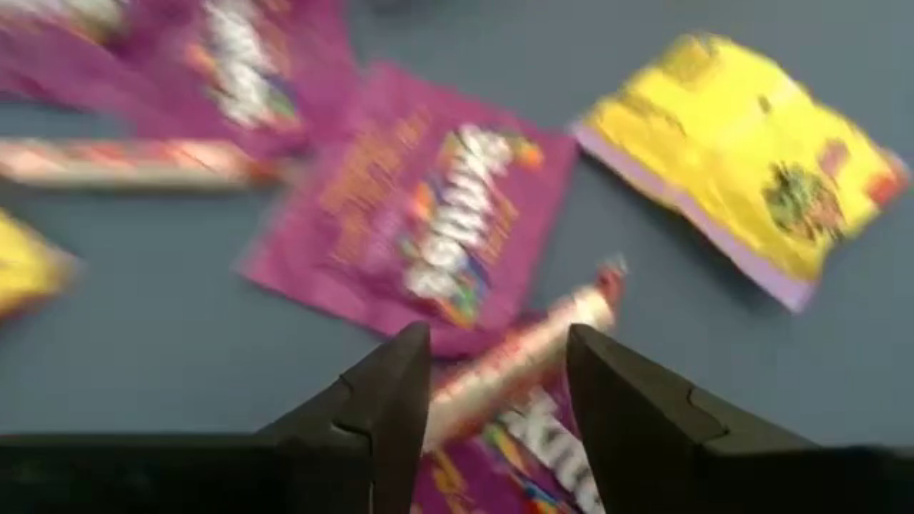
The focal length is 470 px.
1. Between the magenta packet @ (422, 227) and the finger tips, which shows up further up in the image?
the magenta packet @ (422, 227)
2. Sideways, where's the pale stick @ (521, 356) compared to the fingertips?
0.005m right
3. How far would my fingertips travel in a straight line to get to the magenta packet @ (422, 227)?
0.043m
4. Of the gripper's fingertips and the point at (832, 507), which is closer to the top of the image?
the gripper's fingertips
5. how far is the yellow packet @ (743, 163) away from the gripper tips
0.094m
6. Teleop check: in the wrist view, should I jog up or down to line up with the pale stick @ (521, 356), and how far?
0.008m down
